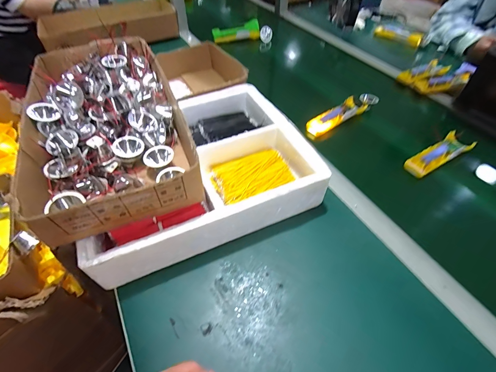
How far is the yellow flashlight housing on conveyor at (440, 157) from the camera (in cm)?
57.0
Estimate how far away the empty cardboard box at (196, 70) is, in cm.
73.2
